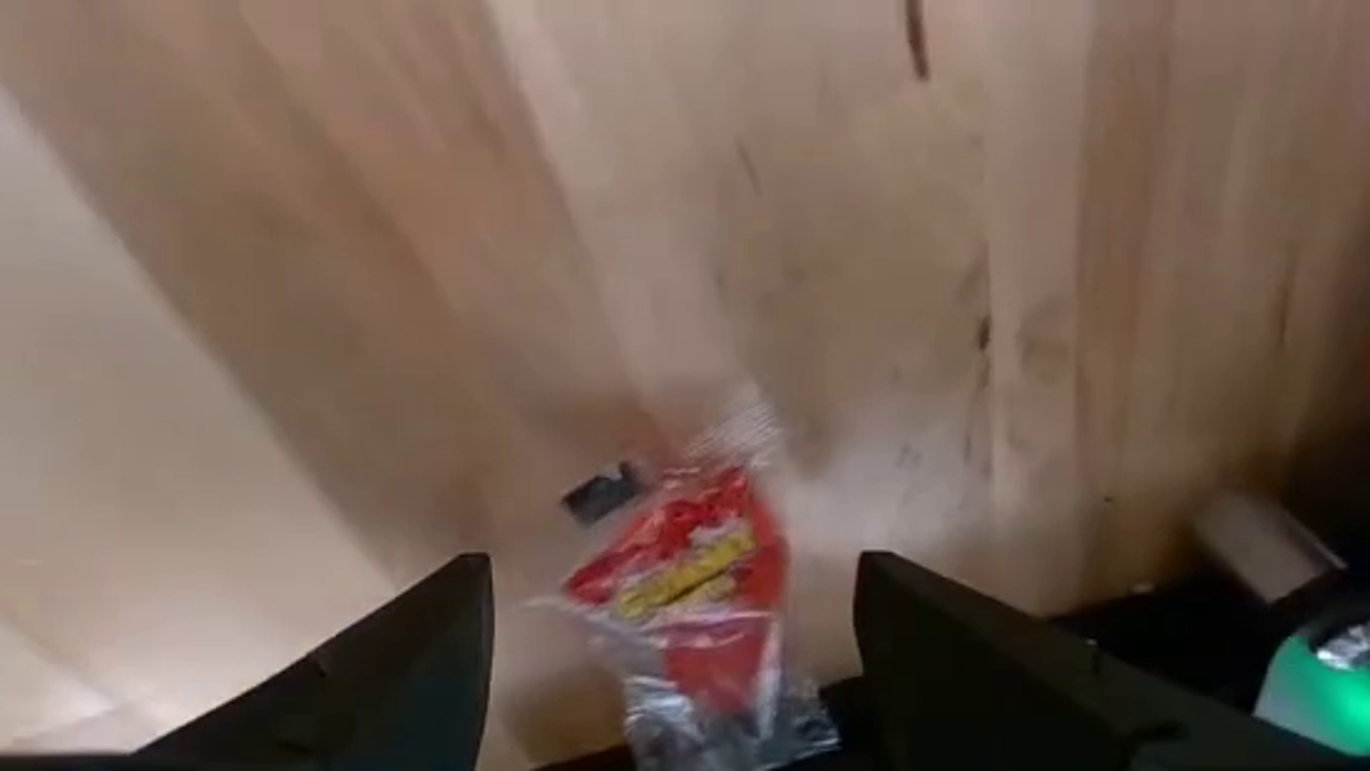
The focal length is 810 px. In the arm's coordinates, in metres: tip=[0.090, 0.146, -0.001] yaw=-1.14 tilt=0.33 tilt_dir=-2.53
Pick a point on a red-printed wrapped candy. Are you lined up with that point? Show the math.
Red-printed wrapped candy: pixel (687, 585)
Where the gripper would land: (681, 542)
Error right in the picture ≈ 0.001 m
Error up in the picture ≈ -0.009 m
Picture right, in the arm's axes = (cos(yaw), sin(yaw)) = (cos(-1.14), sin(-1.14)) = (0.418, -0.909)
Picture up, in the arm's axes = (-sin(yaw), cos(yaw)) = (0.909, 0.418)
Move = error right · picture right + error up · picture up = 0.001 · (0.418, -0.909) + (-0.009) · (0.909, 0.418) = (-0.008, -0.005) m
Goal = tip + move = (0.090, 0.146) + (-0.008, -0.005) = (0.082, 0.141) m
Length of the move = √((-0.008)² + (-0.005)²) = 0.009 m
Lined up (within 0.02 m)? 0.009 < 0.02, so yes
